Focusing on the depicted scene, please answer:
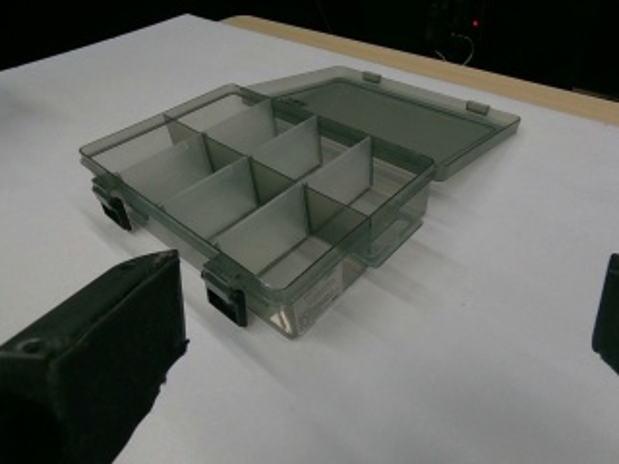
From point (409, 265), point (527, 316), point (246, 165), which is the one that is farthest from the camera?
point (246, 165)

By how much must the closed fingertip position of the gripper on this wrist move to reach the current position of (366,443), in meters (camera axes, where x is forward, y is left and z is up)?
(0.060, -0.005, -0.081)

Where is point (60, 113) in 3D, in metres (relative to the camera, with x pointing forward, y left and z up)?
(0.443, 0.248, 0.120)

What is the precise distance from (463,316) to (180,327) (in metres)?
0.166

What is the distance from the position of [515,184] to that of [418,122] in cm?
10.5

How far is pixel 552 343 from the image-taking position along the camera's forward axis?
193mm

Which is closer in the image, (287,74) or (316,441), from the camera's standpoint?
(316,441)

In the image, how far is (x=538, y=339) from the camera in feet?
0.643

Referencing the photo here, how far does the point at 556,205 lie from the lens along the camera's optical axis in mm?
264

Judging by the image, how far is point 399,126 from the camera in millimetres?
353

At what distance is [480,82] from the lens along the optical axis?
0.430 meters

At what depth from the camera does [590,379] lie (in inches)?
6.98

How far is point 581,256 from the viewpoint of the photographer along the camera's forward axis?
231mm

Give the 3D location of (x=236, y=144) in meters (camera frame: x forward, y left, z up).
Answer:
(0.319, 0.053, 0.066)

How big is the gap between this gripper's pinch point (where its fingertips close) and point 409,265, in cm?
13.7

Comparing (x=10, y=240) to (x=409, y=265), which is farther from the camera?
(x=10, y=240)

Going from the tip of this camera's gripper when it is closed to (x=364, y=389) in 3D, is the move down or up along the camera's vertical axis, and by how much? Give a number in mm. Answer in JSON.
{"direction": "down", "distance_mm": 65}

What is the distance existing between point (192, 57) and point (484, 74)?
13.76 inches

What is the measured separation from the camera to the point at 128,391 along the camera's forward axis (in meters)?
0.071

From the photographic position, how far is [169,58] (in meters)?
0.534

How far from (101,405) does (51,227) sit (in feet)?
0.925

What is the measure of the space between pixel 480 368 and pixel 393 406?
0.150ft

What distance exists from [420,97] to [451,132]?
0.223ft

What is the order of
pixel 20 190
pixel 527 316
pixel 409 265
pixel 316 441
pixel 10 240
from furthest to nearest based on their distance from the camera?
pixel 20 190
pixel 10 240
pixel 409 265
pixel 527 316
pixel 316 441

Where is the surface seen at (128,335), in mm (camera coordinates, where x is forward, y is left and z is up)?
(70, 29, -17)

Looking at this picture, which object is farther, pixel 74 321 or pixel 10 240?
pixel 10 240

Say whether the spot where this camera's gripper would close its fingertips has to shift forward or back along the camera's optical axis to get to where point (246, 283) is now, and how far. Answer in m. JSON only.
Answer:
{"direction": "forward", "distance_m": 0.090}
